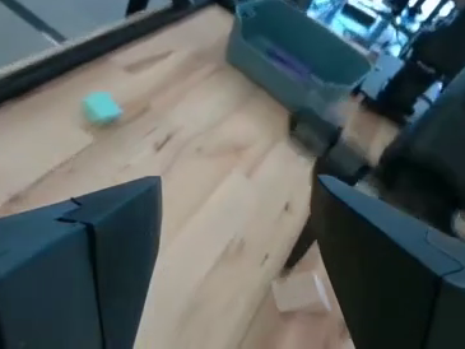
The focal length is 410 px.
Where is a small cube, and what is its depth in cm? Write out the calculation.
Position in the image: (102, 111)
Edge pixels: (89, 95), (110, 121)
Size in pixels = √((110 - 89)² + (121 - 95)²) = 33 px
Actual size ≈ 3.8 cm
Depth = focal length · actual size / size in pixels = 410 · 3.8 / 33 = 47.2 cm
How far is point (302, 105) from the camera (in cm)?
57.6
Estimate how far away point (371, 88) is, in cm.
68.9
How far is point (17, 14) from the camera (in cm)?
188.5
